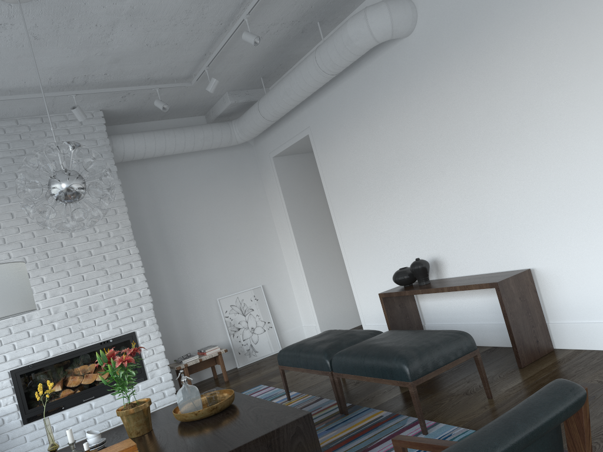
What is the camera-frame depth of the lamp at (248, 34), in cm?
425.2
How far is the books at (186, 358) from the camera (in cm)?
584.6
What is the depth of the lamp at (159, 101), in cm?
523.3
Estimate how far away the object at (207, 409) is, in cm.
319.7
